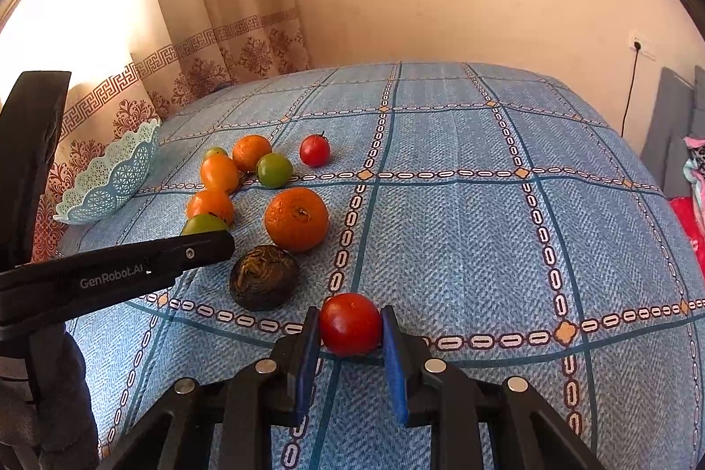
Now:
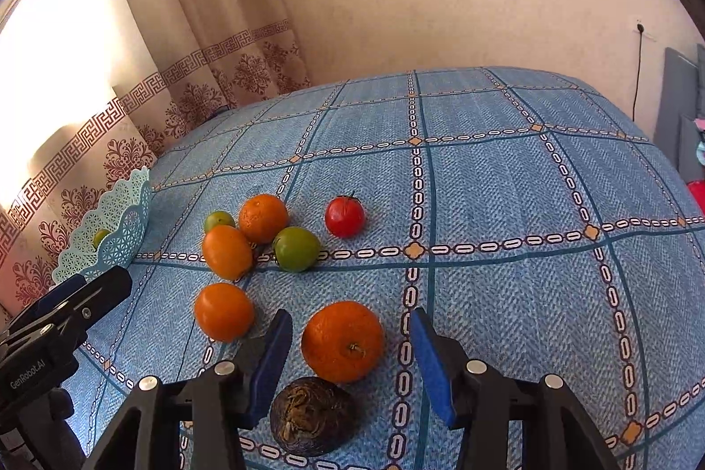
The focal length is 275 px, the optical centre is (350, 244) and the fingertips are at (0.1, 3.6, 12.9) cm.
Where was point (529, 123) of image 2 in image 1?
[485, 100]
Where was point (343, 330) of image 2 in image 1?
[296, 199]
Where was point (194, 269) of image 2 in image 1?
[189, 194]
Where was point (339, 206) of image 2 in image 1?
[311, 141]
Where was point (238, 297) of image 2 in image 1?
[223, 196]
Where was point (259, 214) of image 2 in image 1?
[249, 146]
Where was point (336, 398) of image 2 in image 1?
[284, 256]
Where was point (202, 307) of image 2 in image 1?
[192, 203]
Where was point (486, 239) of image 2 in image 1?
[424, 170]
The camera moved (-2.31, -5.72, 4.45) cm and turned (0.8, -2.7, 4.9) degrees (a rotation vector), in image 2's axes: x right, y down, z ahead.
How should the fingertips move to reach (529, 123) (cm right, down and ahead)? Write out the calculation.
In image 1: (485, 100)
Lens distortion: too large to triangulate
Depth: about 21.5 cm
Right of the camera: about 18.1 cm
Down from the camera: about -12.3 cm
From the fingertips = (right, down, depth) - fingertips = (18.1, -12.3, 21.5) - (0.1, 3.6, 12.9) = (18.0, -15.9, 8.6) cm
Between the fingers? no
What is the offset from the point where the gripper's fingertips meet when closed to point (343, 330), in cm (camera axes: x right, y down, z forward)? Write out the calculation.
In image 1: (296, 199)
Lens distortion: small
Corrected for the turn = (296, 199) rotated by (-0.8, 2.7, -4.9) degrees = (306, 207)
Shift in y = 207 - 330 = -123 px
Pixels from centre = 207 - 244 = -37 px
Depth = (focal length * move down - pixels from centre * move ahead) / shift = (275 * (-5.72) - (-37) * 4.45) / (-123) = (-1573 - (-164.65)) / (-123) = -1408.35 / (-123) = 11.4 cm
Right of the camera = (x - centre x) * depth / focal length = (343 - 350) * 11.4 / 275 = -0.3 cm
Down from the camera = (y - centre y) * depth / focal length = (330 - 244) * 11.4 / 275 = 3.6 cm
From the fingertips = (right, down, depth) - fingertips = (-0.3, 3.6, 11.4) - (0.1, 3.6, 12.9) = (-0.4, 0.0, -1.5) cm
Between the fingers? yes
